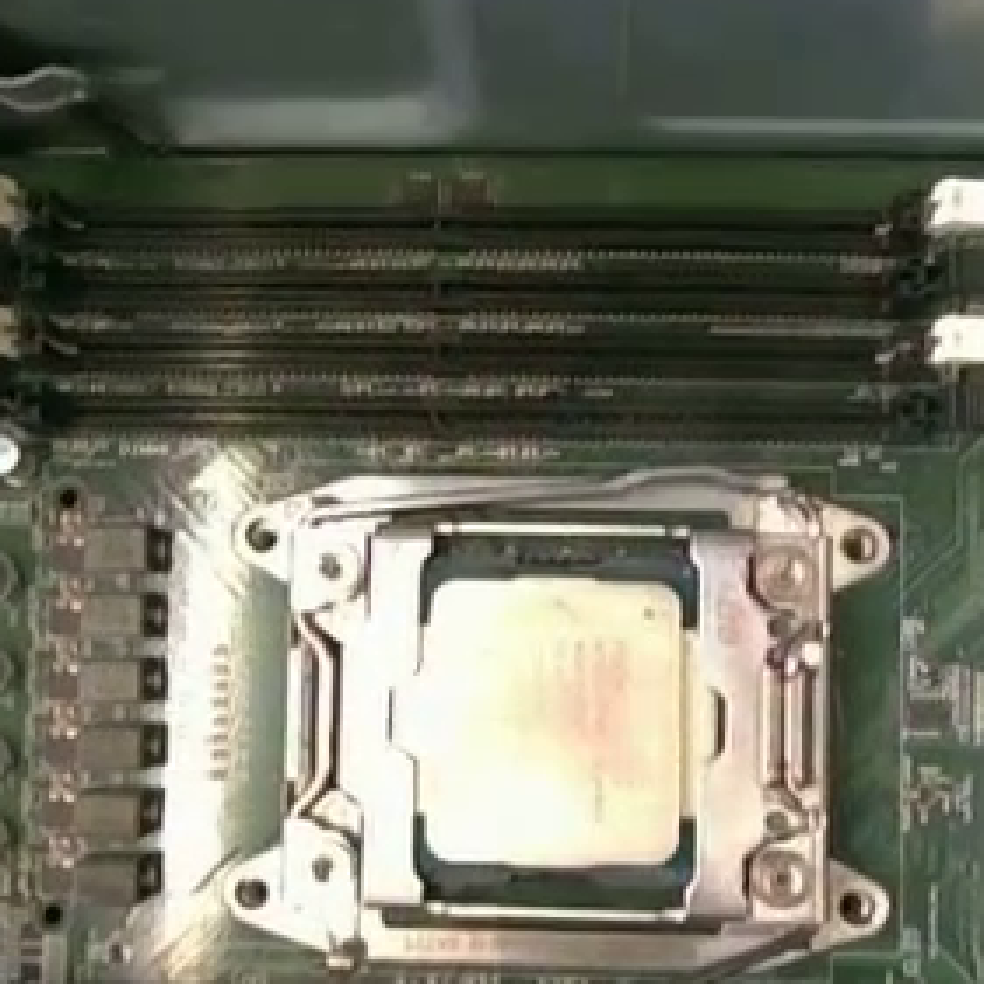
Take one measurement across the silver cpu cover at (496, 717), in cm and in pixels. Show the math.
Actual size: about 8.2 cm
Edge pixels: (293, 716), (829, 721)
Size in the image = sqrt((829 - 293)^2 + (721 - 716)^2) = 536 px
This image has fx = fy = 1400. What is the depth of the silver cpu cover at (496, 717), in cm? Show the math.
Depth = focal length * actual size / size in the image = 1400 * 8.2 / 536 = 21.4 cm
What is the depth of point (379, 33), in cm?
19.1
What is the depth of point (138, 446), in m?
0.22
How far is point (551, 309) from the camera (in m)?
0.22
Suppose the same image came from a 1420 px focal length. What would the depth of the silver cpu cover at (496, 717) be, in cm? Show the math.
Depth = focal length * actual size / size in the image = 1420 * 8.2 / 536 = 21.7 cm
